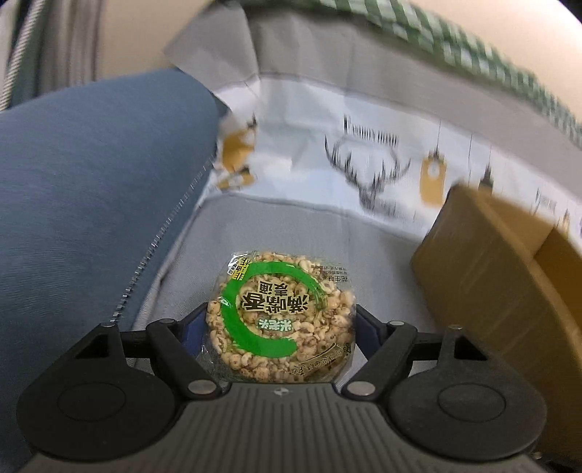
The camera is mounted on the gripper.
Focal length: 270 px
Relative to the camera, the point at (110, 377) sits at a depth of 2.2 inches.
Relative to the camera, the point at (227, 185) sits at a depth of 15.4 inches.
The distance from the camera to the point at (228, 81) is 14.3 inches.
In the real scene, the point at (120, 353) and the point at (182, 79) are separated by 14.9 inches, point to point.
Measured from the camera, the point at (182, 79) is 12.5 inches away.
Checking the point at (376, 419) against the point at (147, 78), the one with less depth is the point at (376, 419).
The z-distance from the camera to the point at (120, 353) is 2.8 inches.
